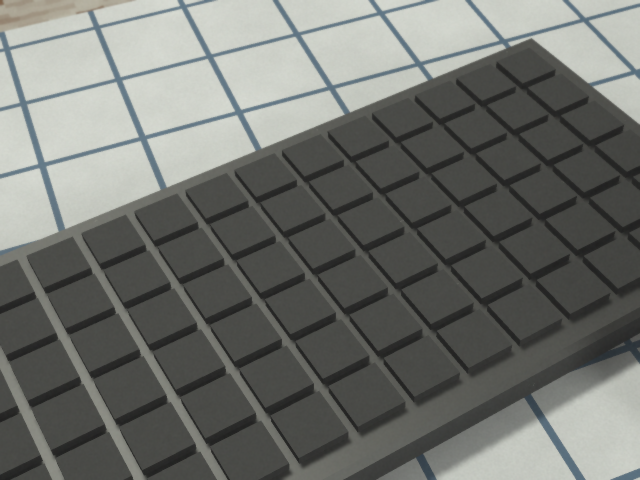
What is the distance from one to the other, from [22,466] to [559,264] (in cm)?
17.4

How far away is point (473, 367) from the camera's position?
0.300 meters

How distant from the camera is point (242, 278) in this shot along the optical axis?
328 millimetres

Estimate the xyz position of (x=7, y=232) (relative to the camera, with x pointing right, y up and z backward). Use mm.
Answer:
(-111, 3, -364)

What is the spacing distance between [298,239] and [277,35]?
0.136m

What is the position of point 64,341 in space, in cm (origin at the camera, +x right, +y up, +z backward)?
(-7.8, -3.1, -31.2)

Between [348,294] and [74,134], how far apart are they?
0.143 m

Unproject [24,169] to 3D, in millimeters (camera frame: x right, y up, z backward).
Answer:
(-111, 26, -386)

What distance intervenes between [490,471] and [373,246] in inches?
3.25

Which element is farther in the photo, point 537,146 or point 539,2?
point 539,2

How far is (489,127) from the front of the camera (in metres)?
0.370

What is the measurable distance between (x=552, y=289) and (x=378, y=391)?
0.066 meters

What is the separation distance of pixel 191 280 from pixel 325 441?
75 mm

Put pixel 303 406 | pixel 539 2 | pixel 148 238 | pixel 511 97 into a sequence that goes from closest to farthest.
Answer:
pixel 303 406
pixel 148 238
pixel 511 97
pixel 539 2

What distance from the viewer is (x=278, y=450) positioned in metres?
0.281

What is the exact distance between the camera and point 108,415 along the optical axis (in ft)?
0.965

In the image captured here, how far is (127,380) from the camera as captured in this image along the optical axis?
298 mm

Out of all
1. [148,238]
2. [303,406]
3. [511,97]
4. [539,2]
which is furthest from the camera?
[539,2]

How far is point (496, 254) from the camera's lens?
0.328 metres

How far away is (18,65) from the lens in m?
0.429

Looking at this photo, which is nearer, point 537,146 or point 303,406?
point 303,406

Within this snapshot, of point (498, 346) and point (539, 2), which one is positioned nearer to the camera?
point (498, 346)

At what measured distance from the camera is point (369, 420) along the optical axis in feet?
0.942
